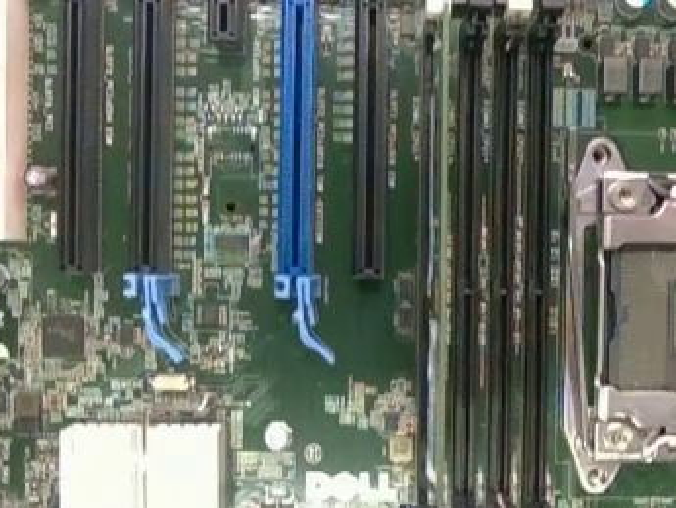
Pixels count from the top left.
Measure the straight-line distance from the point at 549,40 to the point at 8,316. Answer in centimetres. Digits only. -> 17.4
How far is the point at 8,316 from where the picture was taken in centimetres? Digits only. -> 23.1
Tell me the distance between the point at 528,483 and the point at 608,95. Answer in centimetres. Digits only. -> 11.6
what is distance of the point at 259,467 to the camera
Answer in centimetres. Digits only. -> 22.5
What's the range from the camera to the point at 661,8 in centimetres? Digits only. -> 22.1
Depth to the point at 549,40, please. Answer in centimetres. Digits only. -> 21.6
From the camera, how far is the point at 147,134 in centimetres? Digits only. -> 22.4
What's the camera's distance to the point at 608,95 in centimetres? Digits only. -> 22.1
